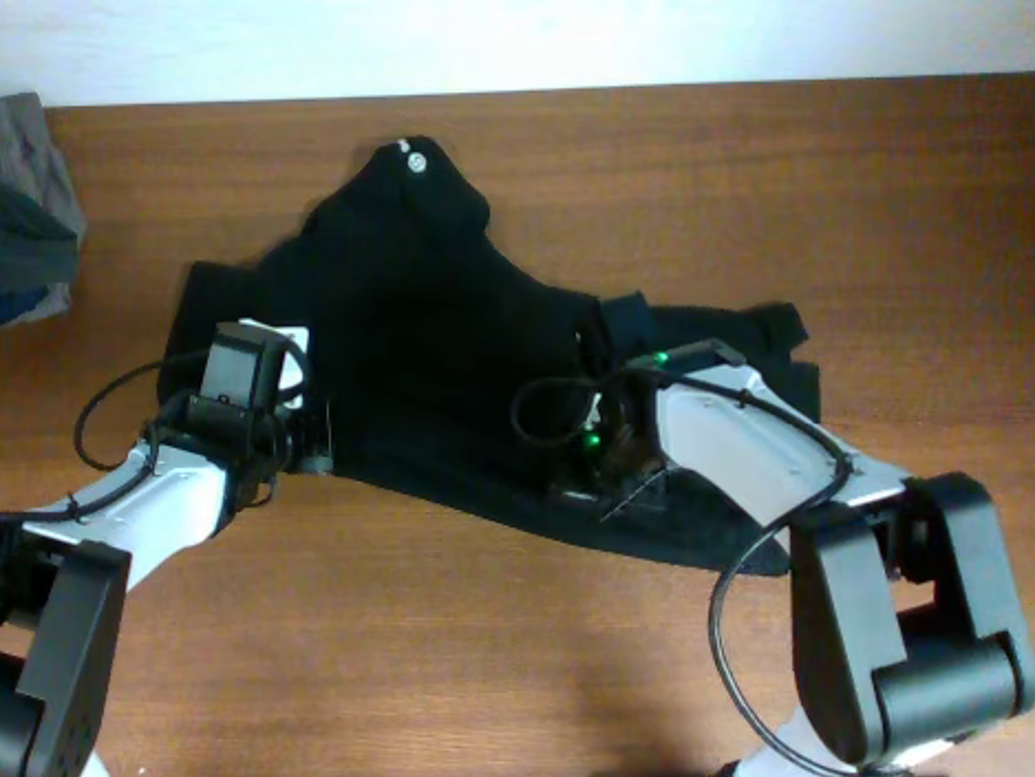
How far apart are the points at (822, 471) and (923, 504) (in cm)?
4.9
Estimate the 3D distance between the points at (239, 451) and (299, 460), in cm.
16.1
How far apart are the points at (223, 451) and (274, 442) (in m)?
0.117
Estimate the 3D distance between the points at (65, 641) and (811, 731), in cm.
40.5
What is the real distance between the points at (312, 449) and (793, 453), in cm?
41.7
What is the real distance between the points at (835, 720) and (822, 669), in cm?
2.5
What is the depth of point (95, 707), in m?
0.497
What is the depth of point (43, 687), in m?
0.464
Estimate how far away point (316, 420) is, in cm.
84.5
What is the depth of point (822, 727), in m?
0.506
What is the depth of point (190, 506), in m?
0.635
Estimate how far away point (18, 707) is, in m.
0.466
